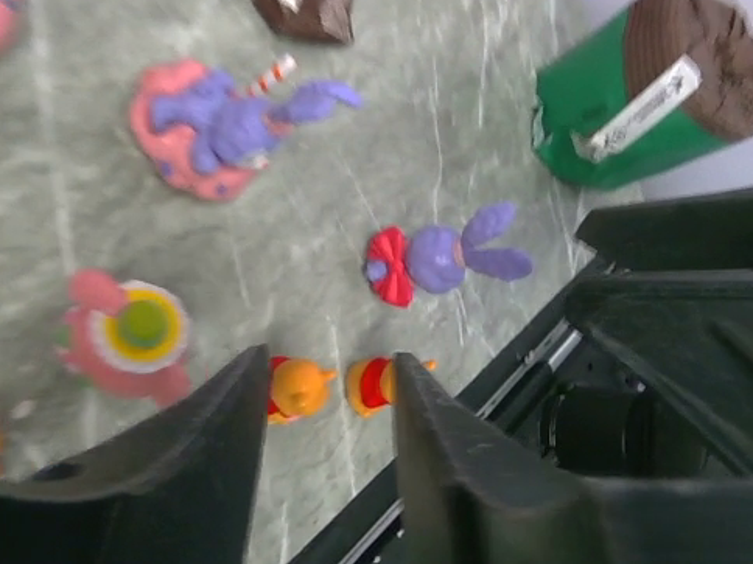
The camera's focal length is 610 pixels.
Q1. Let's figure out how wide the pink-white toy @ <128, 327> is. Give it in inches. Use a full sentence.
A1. A grasp on the pink-white toy @ <128, 327> requires a jaw opening of about 1.7 inches.

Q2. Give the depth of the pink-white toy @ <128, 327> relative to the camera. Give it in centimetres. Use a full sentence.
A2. Looking through the camera, the pink-white toy @ <128, 327> is about 20.5 centimetres away.

